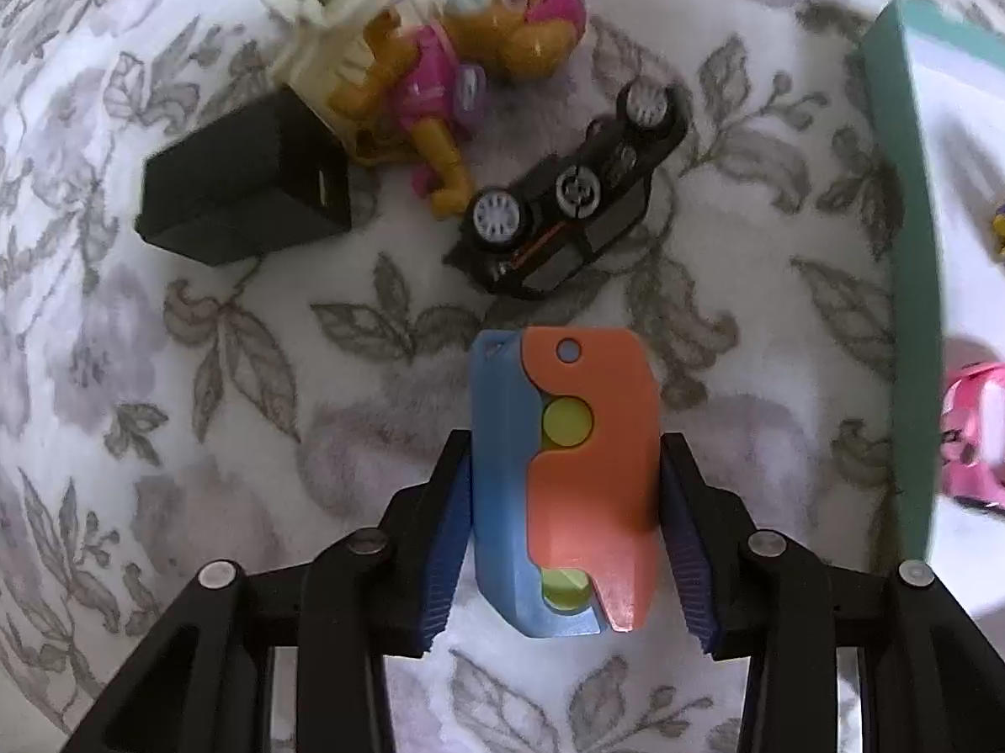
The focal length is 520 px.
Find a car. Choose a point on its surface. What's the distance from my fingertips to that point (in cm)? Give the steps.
Where the fingertips would meet: at (559, 442), depth ≈ 13.1 cm
Car: at (530, 234), depth ≈ 11.0 cm
Forward = object depth − fingertip depth = 11.0 − 13.1 = -2.1 cm
Right of the fingertips ≈ -0.6 cm
Down from the fingertips ≈ -5.1 cm
Straight-line distance = √(forward² + right² + down²) = √((-2.1)² + (-0.6)² + (-5.1)²) = 5.5 cm
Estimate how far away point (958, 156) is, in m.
0.144
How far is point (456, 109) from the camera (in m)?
0.120
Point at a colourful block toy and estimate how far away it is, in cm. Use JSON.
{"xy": [562, 400], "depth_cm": 10.4}
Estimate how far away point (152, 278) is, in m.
0.136
